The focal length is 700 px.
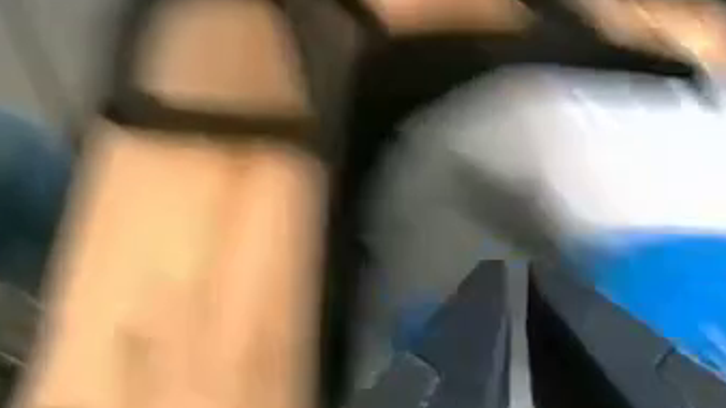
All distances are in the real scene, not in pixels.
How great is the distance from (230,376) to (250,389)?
17 mm

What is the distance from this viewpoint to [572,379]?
0.08 m

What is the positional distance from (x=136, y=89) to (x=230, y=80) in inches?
3.24

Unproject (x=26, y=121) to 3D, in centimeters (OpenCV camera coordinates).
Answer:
(-34.8, -8.8, 77.5)

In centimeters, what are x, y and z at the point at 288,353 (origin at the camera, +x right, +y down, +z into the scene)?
(-5.2, 11.0, 52.9)

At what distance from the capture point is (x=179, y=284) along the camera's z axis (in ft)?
1.81

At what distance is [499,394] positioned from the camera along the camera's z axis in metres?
0.07

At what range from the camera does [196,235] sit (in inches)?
22.53

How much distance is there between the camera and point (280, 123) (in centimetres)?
60.0

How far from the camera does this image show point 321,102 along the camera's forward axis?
615 mm

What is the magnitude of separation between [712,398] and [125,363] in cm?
51.0

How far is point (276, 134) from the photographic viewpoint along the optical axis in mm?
605

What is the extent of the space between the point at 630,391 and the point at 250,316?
496mm

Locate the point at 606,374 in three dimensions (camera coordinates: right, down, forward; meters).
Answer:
(0.024, 0.017, 0.066)

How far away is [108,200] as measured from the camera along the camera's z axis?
1.917ft

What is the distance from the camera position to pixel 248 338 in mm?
534
